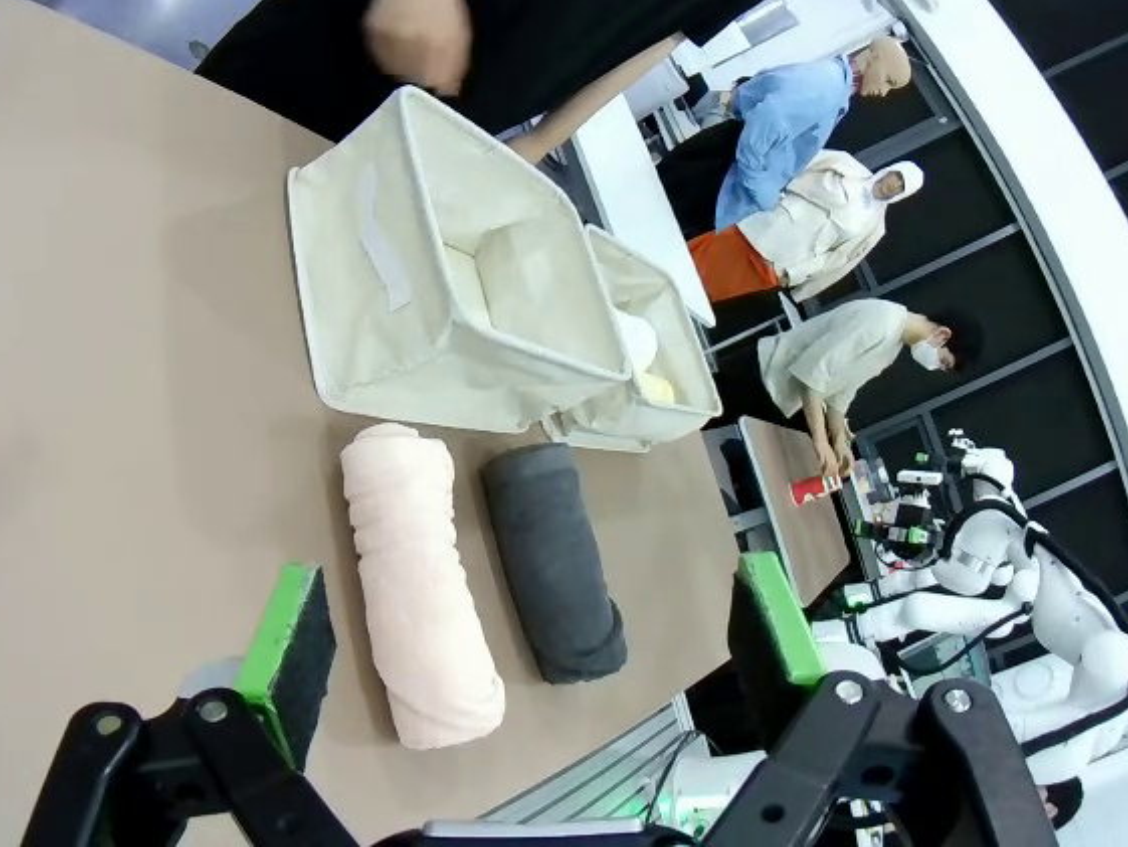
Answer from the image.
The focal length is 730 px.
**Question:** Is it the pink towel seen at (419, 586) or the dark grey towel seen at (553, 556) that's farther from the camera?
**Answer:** That would be the dark grey towel.

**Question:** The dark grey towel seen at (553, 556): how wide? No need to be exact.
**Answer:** 8 centimeters, roughly.

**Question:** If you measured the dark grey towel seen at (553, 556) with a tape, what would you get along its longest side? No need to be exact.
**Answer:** Around 20 centimeters, longest side.

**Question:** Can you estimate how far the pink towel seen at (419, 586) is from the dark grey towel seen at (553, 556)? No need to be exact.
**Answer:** 17 centimeters

